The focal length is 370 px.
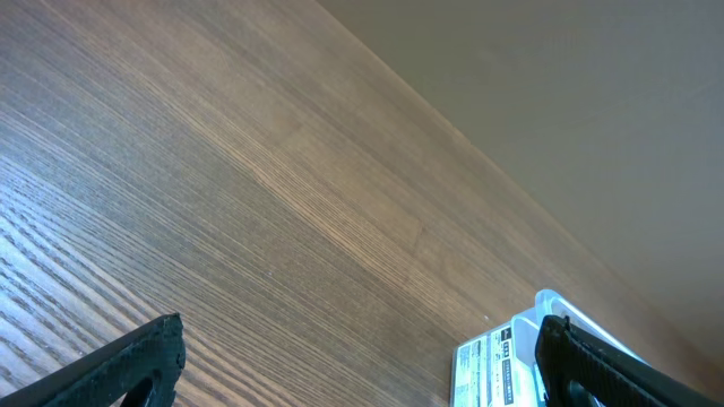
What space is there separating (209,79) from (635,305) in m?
0.767

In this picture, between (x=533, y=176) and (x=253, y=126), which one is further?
(x=533, y=176)

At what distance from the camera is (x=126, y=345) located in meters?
0.075

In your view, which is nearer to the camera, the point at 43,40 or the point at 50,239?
the point at 50,239

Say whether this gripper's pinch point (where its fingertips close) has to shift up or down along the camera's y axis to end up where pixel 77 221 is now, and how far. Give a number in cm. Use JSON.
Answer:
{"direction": "up", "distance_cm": 2.5}

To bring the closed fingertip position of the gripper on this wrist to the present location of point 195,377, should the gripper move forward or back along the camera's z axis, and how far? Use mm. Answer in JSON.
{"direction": "forward", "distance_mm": 95}

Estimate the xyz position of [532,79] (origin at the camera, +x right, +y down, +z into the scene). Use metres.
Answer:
(0.247, -0.181, 0.532)

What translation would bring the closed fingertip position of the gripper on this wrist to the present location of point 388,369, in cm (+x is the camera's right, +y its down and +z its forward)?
(2.0, 8.6, 16.9)

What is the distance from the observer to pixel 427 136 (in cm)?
52.6

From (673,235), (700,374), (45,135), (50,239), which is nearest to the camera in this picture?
(50,239)

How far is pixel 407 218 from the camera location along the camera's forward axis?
38.4 cm

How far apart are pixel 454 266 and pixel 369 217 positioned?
0.363ft

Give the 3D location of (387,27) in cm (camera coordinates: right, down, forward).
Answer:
(3.8, -26.6, 55.2)

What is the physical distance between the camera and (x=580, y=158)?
1.899 feet

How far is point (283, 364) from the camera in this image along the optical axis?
221 mm

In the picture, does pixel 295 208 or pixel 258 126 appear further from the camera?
pixel 258 126

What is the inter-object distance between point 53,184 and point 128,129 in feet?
0.205

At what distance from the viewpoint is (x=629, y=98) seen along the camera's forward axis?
505mm

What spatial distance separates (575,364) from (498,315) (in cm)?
33.1

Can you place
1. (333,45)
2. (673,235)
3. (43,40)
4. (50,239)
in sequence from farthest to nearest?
(673,235), (333,45), (43,40), (50,239)

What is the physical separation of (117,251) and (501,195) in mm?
513

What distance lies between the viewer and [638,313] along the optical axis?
0.644 m

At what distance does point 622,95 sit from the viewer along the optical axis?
1.662ft

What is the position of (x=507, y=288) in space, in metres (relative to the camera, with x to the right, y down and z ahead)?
(0.168, 0.098, 0.425)

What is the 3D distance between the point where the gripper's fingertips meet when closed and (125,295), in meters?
0.157

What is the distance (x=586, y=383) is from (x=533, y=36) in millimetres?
534

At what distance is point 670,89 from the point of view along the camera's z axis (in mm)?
484
